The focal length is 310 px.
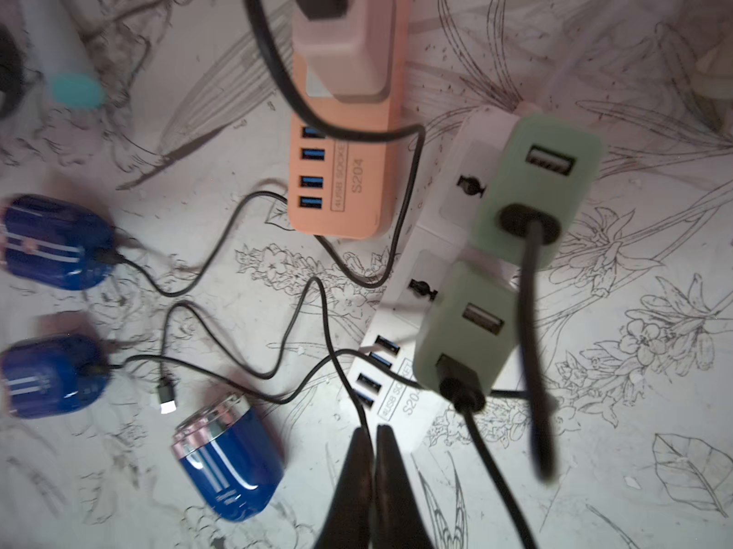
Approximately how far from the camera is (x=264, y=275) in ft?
0.66

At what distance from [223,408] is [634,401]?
0.23 meters

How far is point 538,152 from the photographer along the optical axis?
88 millimetres

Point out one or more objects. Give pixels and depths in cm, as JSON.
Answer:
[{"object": "rounded blue electric shaver", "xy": [52, 243], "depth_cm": 20.1}, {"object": "pink charger block", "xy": [343, 58], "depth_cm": 10.2}]

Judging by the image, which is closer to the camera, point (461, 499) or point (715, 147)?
point (715, 147)

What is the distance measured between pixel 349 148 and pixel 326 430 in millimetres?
165

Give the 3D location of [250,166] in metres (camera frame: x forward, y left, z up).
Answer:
(0.194, 0.073, 0.063)

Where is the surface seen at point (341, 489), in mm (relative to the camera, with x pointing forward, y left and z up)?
(71, 6, -46)

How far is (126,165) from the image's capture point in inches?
8.52

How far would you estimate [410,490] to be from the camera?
2.79 inches

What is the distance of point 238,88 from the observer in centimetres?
18.9

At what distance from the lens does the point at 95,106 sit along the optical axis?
197 mm

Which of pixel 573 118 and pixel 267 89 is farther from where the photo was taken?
pixel 267 89

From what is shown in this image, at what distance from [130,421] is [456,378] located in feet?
0.90

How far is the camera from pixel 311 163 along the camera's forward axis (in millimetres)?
152

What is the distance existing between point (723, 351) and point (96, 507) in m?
0.45

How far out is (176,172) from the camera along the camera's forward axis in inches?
8.17

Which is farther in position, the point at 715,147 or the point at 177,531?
the point at 177,531
